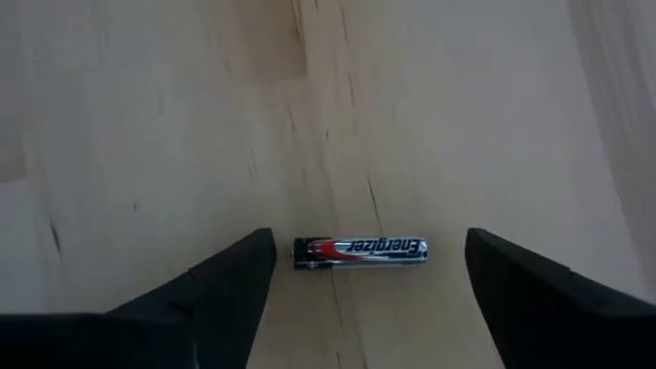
> Looking at this photo, what's the depth of the single battery at (360, 249) in centimeters?
10.6 centimetres
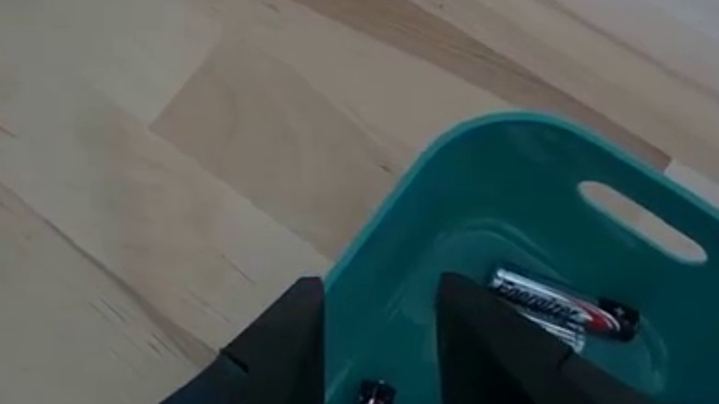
> Looking at this photo, what's the depth of the teal bin at (718, 338) in centimeters?
15.3 centimetres
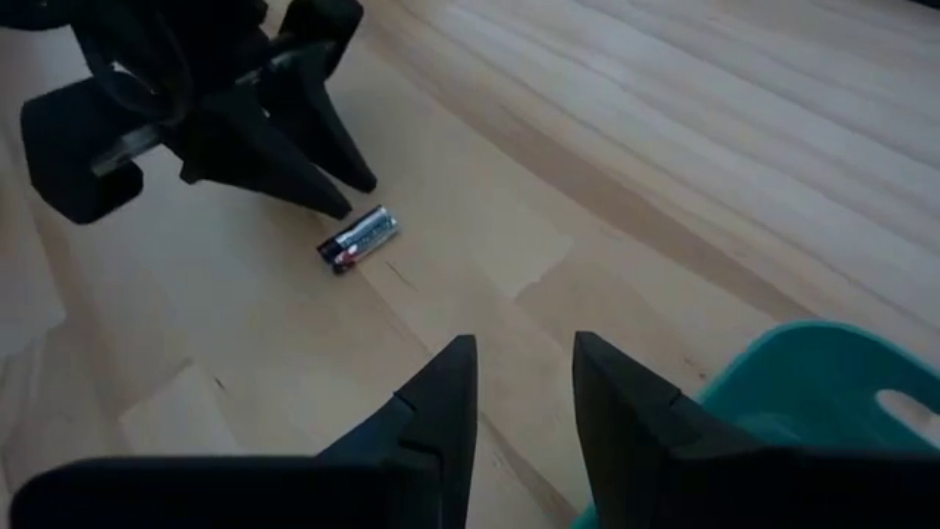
> Looking at this photo, what's the depth of the teal bin at (801, 404) in centimeters?
17.5 centimetres
